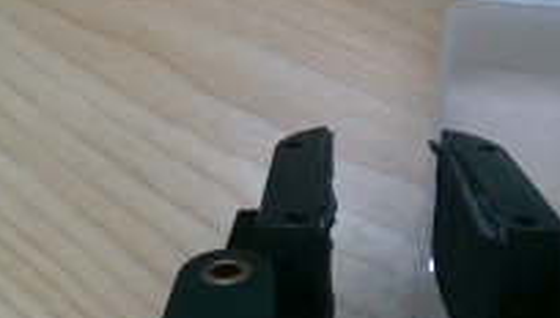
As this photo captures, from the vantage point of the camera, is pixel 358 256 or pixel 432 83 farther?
pixel 432 83

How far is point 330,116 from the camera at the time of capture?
145 mm

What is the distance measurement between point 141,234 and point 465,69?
87mm

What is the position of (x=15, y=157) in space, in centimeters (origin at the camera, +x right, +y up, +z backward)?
(-6.4, 0.0, -15.1)

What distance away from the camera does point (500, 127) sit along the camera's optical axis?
137 millimetres

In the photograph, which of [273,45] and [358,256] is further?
[273,45]

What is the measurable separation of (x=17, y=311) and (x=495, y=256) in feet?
0.33

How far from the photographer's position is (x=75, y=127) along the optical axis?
0.15m

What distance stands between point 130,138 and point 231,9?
0.05m

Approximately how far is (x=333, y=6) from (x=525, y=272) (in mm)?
111

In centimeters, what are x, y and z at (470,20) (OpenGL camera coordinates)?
(4.8, 3.5, -14.7)

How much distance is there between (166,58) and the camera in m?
0.16

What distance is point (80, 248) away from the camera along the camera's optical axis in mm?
135

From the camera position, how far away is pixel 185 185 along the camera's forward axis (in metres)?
0.14

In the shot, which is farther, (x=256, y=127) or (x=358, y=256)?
(x=256, y=127)

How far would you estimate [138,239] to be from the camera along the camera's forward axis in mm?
134

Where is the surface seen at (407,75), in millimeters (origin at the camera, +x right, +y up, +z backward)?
(32, 21, -149)

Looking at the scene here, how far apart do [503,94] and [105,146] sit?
98 millimetres

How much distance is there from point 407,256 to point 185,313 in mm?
70

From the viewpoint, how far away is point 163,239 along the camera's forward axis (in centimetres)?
13.3

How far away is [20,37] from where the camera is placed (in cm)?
17.4
